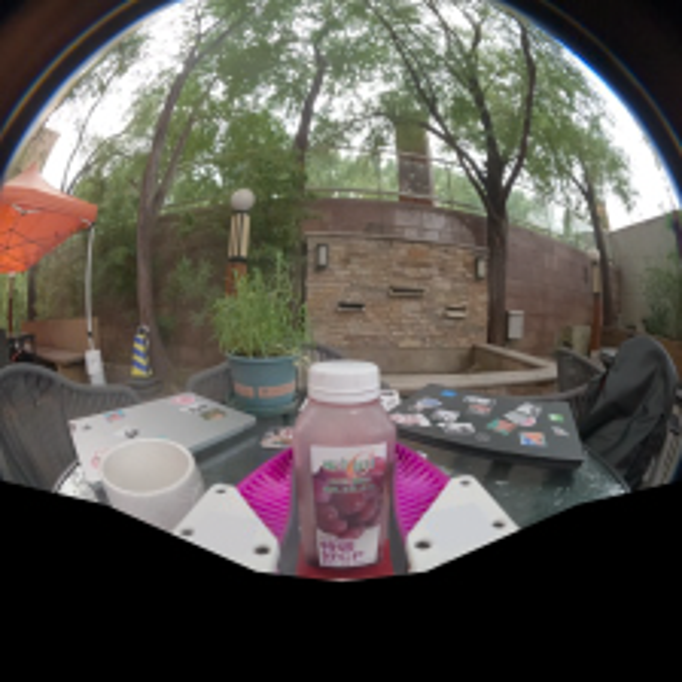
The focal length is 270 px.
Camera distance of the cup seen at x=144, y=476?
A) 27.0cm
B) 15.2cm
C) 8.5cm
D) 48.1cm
B

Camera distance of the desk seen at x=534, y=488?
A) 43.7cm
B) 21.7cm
B

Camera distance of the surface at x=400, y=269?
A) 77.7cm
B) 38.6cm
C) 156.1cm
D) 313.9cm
D

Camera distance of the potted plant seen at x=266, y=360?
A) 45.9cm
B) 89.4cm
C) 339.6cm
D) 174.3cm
A

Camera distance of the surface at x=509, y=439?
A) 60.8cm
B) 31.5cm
B

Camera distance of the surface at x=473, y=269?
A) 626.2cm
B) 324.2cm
B

